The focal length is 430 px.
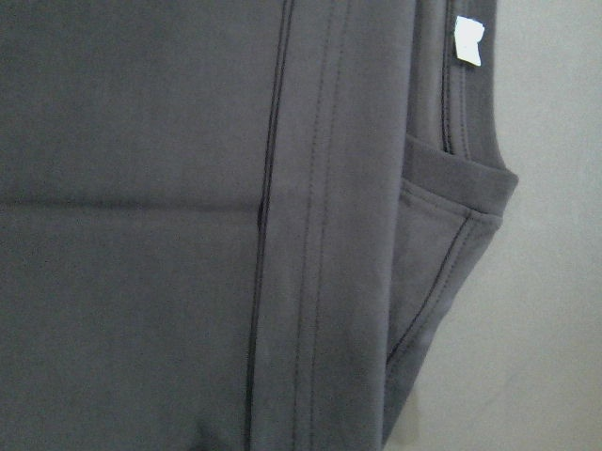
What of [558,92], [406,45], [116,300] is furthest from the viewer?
[558,92]

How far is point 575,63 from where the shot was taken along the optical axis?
195 mm

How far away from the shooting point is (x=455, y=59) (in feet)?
0.578

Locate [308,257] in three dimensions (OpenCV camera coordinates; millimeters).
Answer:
(2, 12, 154)

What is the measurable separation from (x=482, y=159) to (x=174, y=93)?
0.121 metres

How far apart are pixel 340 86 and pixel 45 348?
131mm

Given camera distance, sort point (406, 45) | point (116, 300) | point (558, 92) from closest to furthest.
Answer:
point (116, 300)
point (406, 45)
point (558, 92)

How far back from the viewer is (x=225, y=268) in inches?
5.75

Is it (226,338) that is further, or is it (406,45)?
(406,45)

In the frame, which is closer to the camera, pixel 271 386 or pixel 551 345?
pixel 271 386

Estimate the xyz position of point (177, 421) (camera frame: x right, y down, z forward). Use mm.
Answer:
(-40, 63, 138)

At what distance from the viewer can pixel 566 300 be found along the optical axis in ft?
0.605

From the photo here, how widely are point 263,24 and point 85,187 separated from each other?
83 millimetres

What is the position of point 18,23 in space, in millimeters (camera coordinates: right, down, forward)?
(-88, -63, 134)

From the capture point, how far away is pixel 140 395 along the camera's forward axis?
13.6 cm

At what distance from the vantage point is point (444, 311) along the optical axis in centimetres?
16.8

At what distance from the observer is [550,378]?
179mm

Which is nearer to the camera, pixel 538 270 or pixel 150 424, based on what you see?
pixel 150 424

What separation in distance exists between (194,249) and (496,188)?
12.1 cm

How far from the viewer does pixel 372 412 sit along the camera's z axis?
0.497 feet

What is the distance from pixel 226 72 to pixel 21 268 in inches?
3.54

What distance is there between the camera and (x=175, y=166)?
14.4 cm

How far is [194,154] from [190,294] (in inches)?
1.83
